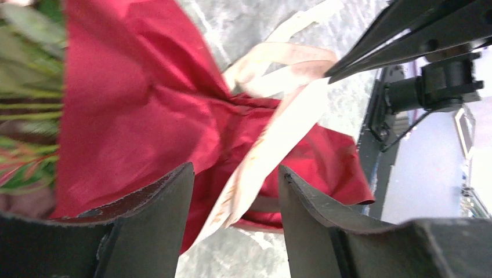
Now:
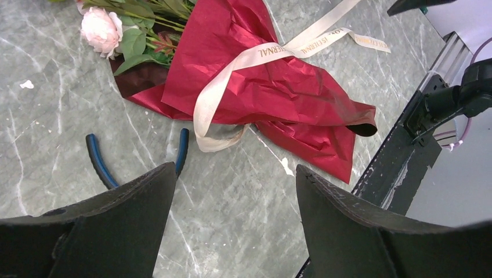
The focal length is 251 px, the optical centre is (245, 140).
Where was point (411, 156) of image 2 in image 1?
[377, 162]
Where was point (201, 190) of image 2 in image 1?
out of view
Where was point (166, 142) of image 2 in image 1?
out of view
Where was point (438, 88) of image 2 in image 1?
[394, 74]
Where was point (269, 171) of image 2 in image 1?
[243, 255]
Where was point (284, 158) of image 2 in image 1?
[257, 232]
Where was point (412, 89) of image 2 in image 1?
[372, 80]
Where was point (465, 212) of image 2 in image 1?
[419, 196]
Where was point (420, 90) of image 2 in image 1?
[379, 78]
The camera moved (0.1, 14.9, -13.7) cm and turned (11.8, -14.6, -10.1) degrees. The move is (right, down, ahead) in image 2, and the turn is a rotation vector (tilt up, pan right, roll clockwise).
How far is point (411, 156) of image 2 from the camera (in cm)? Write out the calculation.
Match in image 1: (377, 162)
Lens distortion: small
With the camera's turn undone = (377, 162) rotated by (-11.8, 14.6, 10.1) degrees = (472, 262)
Shift in y = 262 - 156 = 106 px
Pixels from centre = 262 - 140 = 122 px
Depth = (focal length × move down - pixels from centre × move ahead) / shift = (251 × 14.9 - 122 × (-13.7)) / 106 = (3739.9 - (-1671.4)) / 106 = 5411.3 / 106 = 51.1 cm
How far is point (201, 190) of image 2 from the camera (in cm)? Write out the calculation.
Match in image 1: out of view, so can't triangulate
Estimated depth ≈ 34.7 cm
